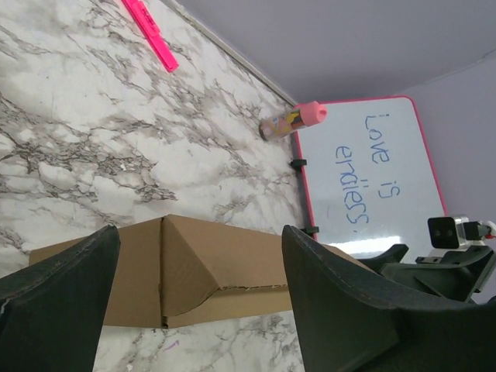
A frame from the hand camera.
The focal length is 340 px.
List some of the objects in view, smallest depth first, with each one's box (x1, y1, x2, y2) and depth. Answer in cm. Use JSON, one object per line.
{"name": "brown cardboard box", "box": [29, 215, 291, 328], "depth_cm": 17.6}
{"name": "pink marker", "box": [122, 0, 178, 72], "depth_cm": 47.6}
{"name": "bottle with pink cap", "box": [259, 102, 327, 141], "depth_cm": 62.0}
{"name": "white whiteboard", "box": [297, 97, 444, 263], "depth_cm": 74.4}

